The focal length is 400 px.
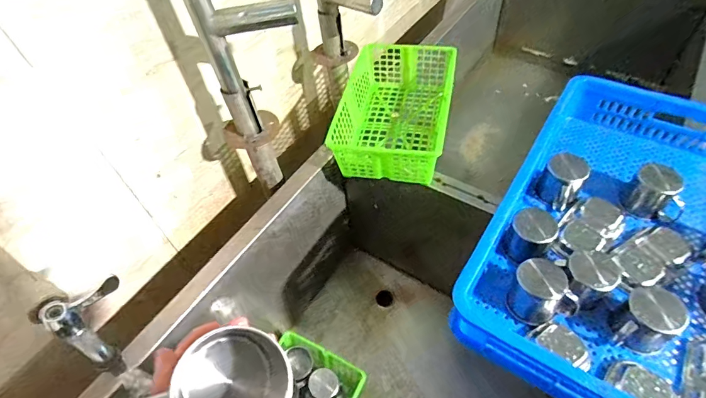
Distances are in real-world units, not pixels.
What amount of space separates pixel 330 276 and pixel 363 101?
47.0 centimetres

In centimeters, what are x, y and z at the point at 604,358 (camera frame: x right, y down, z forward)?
(34.6, 21.9, 54.8)

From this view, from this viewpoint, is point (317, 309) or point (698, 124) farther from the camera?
point (317, 309)

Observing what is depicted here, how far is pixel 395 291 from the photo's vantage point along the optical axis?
1.040 m

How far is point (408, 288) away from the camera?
1.046 m

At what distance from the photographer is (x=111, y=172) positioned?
26.36 inches

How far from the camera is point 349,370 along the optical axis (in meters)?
0.886

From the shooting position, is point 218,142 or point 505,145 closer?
point 218,142

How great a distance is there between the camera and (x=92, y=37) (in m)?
0.559

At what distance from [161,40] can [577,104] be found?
77.6 cm

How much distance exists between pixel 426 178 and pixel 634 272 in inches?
13.93

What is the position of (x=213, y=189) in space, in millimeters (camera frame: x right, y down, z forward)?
(-308, -22, 881)

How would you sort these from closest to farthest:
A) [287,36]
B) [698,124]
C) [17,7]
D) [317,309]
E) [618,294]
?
[17,7], [618,294], [698,124], [287,36], [317,309]

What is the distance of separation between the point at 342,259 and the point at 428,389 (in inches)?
15.26

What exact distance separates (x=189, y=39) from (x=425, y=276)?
29.43 inches

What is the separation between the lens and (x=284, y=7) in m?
0.574

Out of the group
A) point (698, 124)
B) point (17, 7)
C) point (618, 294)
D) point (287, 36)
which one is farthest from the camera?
point (287, 36)

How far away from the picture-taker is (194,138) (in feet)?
2.570

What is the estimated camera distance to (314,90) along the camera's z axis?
1.038m

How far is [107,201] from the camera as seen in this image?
0.690 meters

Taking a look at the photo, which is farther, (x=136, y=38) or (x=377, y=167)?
(x=377, y=167)

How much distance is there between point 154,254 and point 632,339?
847 millimetres

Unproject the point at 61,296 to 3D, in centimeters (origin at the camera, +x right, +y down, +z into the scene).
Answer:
(-29.7, 9.9, 40.6)
